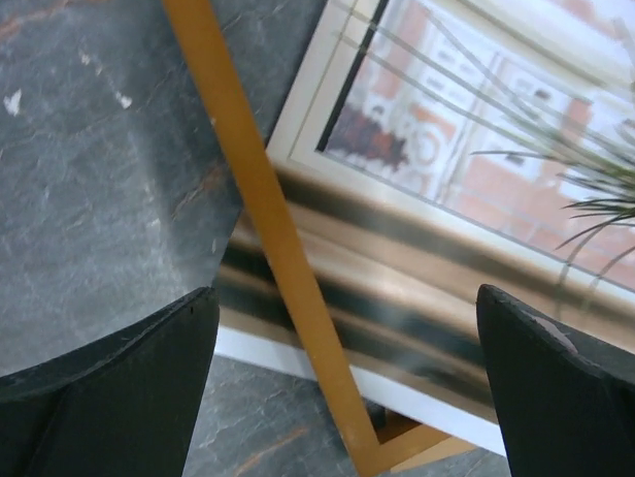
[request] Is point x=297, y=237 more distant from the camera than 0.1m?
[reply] yes
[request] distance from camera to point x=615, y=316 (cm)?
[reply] 29.2cm
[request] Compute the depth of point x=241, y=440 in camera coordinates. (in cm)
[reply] 28.0cm
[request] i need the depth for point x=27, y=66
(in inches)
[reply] 8.6in
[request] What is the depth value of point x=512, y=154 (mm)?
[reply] 277mm
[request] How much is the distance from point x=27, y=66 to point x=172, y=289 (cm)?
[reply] 12.7cm
